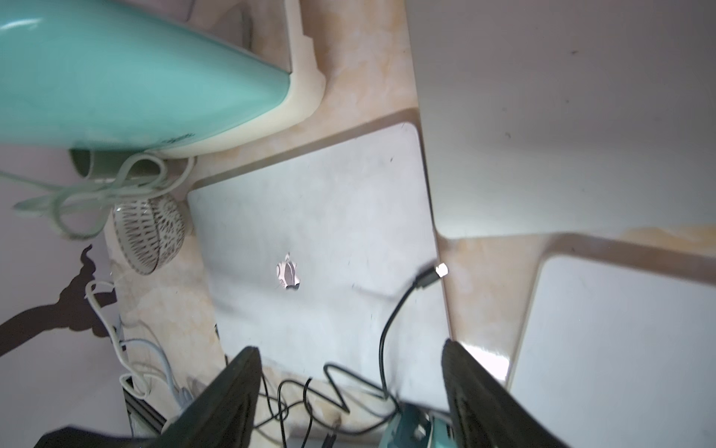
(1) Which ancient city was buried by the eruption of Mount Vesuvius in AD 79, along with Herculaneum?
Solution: Pompeii
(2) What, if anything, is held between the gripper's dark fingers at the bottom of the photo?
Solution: Possibly a teal object with a black cable
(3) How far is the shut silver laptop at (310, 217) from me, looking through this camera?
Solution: 23.3 centimeters.
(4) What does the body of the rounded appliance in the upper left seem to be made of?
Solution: It seems to be made of smooth, glossy plastic or painted metal.
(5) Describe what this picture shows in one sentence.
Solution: A robot gripper's dark fingers reach over a cluttered light-coloured surface with flat silver devices, several cables and a teal and white appliance.
